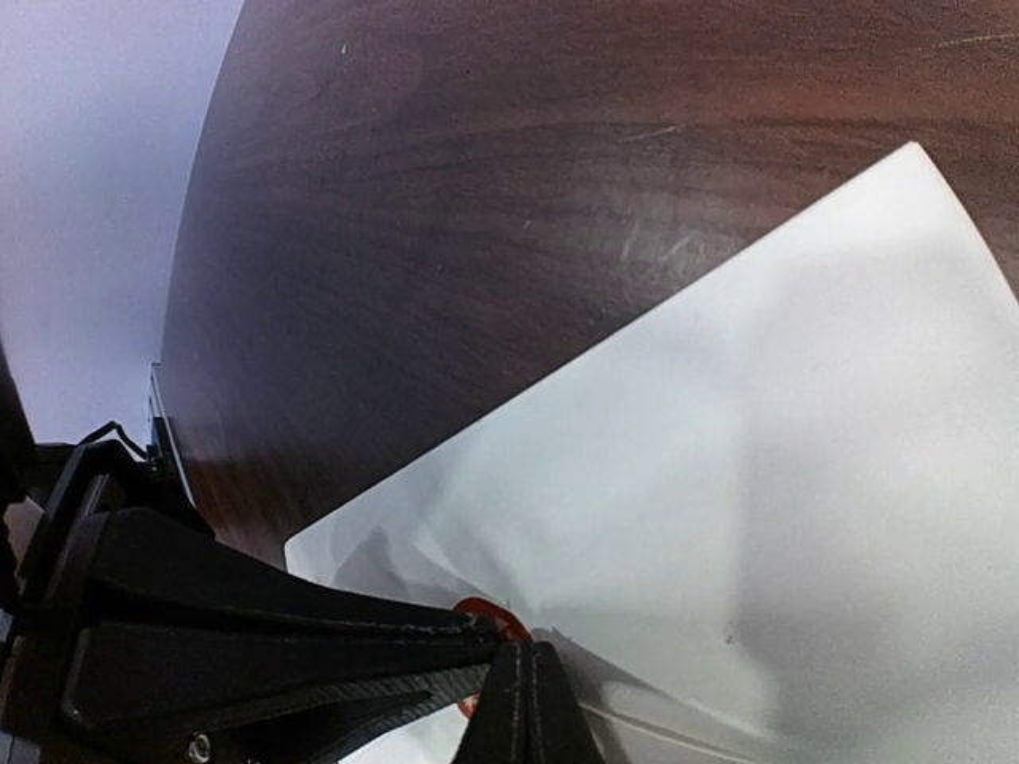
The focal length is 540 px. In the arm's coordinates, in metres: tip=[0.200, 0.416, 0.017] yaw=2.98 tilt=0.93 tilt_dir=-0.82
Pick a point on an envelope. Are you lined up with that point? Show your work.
Envelope: at (749, 510)
Spot straight below the gripper: (526, 668)
Gap right in the image ≈ 0.040 m
Gap up in the image ≈ 0.034 m
Image right, in the arm's axes = (cos(yaw), sin(yaw)) = (cos(2.98), sin(2.98)) = (-0.987, 0.161)
Image up, in the arm's axes = (-sin(yaw), cos(yaw)) = (-0.161, -0.987)
Move = gap right × image right + gap up × image up = 0.040 × (-0.987, 0.161) + 0.034 × (-0.161, -0.987) = (-0.045, -0.027) m
New position = tip + move = (0.200, 0.416) + (-0.045, -0.027) = (0.155, 0.389) m
Distance to move = √((-0.045)² + (-0.027)²) = 0.052 m
Lined up (within 0.02 m)? 0.052 ≥ 0.02, so no
